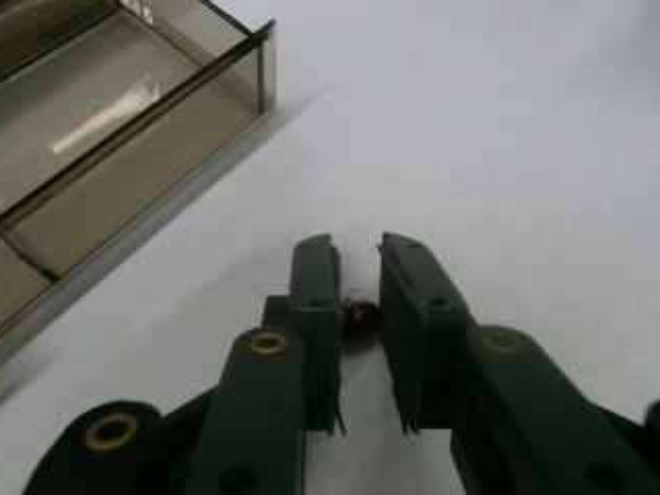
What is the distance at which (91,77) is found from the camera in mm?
135

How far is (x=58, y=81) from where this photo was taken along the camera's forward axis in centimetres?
13.3

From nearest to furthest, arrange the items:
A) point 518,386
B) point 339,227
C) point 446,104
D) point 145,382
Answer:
point 518,386 < point 145,382 < point 339,227 < point 446,104

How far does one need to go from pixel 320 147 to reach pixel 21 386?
9.8cm

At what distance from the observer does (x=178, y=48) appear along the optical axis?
5.50 inches

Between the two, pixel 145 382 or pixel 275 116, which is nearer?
pixel 145 382

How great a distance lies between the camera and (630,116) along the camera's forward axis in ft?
0.487

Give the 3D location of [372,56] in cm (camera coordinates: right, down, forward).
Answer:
(1.4, -6.4, 15.0)

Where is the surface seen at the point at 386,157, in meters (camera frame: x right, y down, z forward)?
(0.017, -0.027, 0.133)

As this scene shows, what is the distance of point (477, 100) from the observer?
0.146 m

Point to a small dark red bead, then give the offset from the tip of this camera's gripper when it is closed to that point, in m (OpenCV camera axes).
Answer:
(359, 318), offset (0.002, 0.008, -0.018)

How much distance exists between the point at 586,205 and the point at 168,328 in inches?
4.76

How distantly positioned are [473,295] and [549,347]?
22mm

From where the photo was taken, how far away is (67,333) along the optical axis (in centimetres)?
10.4

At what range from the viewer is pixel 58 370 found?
0.101m

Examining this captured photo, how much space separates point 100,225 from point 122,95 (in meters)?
0.050

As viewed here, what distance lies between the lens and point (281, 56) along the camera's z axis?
0.481 feet

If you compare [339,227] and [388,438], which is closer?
[388,438]
